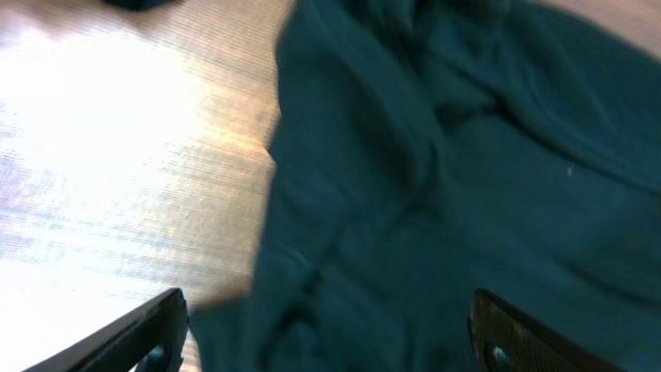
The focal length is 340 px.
Q1. The dark cloth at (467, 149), relative to the gripper: left side or right side?
A1. It's right for the dark cloth.

Q2. how far do the fingers have to go forward to get to the dark cloth
A2. That'd be 6.4 inches.

